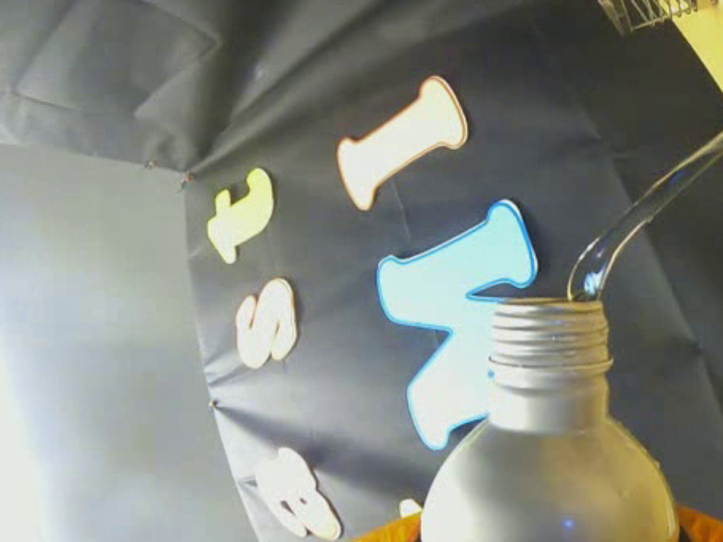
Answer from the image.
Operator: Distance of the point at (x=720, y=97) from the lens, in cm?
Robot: The depth is 52.6 centimeters.
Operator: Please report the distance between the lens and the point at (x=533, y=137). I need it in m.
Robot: Its depth is about 0.723 meters.
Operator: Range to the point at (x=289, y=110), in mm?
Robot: Estimated at 1194 millimeters.
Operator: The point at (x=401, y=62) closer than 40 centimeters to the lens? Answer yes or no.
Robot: no
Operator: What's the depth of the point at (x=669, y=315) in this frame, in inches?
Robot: Depth: 21.6 inches.
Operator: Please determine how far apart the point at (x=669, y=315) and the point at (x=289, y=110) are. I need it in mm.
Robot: Roughly 987 millimeters in a straight line.
